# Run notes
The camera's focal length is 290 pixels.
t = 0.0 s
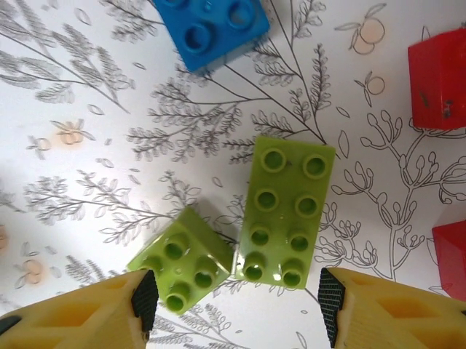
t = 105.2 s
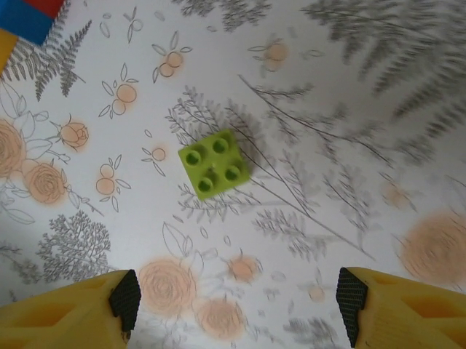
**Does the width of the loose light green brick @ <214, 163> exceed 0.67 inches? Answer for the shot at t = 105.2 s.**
Yes.

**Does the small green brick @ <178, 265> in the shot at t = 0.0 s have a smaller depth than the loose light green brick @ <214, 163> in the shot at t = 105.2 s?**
Yes.

